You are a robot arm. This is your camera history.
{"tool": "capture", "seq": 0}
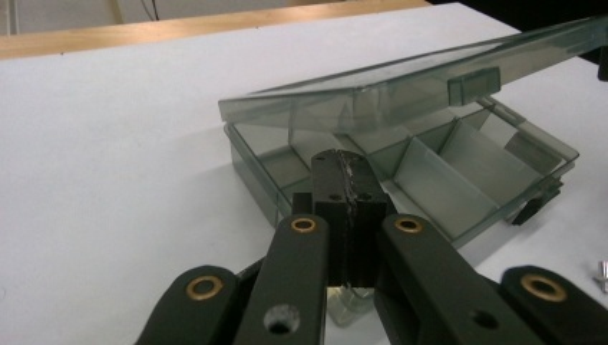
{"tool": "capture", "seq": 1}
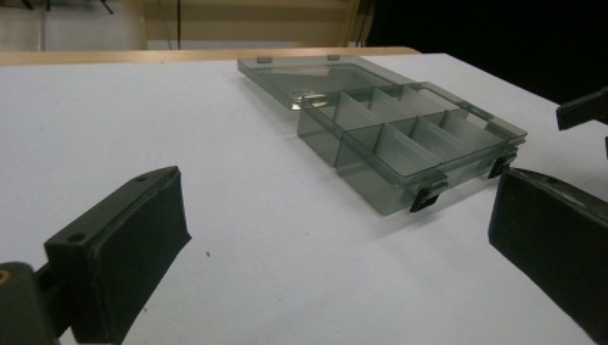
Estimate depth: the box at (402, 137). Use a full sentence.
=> The box at (402, 137) has a depth from the camera of 10.3 in.
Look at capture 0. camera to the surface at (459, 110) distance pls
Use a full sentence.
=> The camera is separated from the surface at (459, 110) by 8.9 in.
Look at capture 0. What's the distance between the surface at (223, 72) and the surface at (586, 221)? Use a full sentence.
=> The estimated distance from the surface at (586, 221) to the surface at (223, 72) is 12.4 in.
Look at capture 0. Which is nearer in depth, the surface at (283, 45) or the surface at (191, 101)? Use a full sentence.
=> Checking the surface at (283, 45) against the surface at (191, 101), the one with less depth is the surface at (191, 101).
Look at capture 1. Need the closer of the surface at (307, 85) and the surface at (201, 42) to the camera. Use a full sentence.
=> Between the surface at (201, 42) and the surface at (307, 85), the nearer to the camera turns out to be the surface at (307, 85).
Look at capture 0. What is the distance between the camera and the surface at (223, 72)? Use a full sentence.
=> The surface at (223, 72) sits 11.6 in from the camera.
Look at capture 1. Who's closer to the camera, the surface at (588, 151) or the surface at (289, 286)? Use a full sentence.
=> Between the surface at (588, 151) and the surface at (289, 286), the one more in the foreground is the surface at (289, 286).
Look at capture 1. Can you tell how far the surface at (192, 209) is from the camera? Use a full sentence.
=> The camera's distance to the surface at (192, 209) comes out to 8.3 in.
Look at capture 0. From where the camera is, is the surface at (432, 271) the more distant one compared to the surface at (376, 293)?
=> No.
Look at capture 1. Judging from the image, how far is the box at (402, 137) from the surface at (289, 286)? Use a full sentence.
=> The actual distance between the box at (402, 137) and the surface at (289, 286) is close to 6.1 in.
